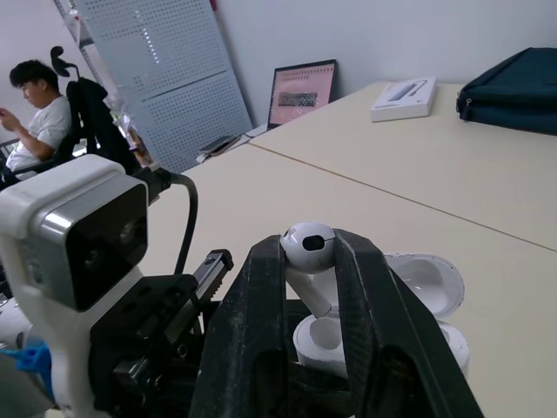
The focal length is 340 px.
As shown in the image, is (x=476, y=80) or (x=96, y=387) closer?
(x=96, y=387)

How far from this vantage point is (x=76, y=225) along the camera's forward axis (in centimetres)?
10.2

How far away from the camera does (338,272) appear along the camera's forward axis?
0.289ft

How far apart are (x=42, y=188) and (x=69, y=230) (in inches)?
0.74

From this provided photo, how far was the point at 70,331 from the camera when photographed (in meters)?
0.119

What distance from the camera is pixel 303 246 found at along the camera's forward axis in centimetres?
9.3

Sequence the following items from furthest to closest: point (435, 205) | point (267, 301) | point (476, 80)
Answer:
point (476, 80) → point (435, 205) → point (267, 301)

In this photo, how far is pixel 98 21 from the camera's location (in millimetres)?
1078

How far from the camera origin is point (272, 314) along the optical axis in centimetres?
6.3

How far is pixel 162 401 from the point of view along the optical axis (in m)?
0.122

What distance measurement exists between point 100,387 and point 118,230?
0.057 meters

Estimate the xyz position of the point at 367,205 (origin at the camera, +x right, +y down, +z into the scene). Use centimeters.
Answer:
(10.8, -0.8, 41.8)

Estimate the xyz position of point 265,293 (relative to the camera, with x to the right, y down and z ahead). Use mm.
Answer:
(-3, 17, 69)

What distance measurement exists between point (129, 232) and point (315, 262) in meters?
0.073

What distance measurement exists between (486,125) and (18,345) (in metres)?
0.594

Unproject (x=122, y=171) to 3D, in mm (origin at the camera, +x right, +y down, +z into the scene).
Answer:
(-60, -15, 129)

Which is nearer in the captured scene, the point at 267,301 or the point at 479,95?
the point at 267,301

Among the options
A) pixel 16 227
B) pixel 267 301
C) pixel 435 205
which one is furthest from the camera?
pixel 435 205

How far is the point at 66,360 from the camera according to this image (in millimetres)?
118

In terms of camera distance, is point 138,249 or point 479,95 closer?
point 138,249

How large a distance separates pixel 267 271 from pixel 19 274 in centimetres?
8.4

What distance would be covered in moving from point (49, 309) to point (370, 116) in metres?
0.675

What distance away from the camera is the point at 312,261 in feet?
0.306
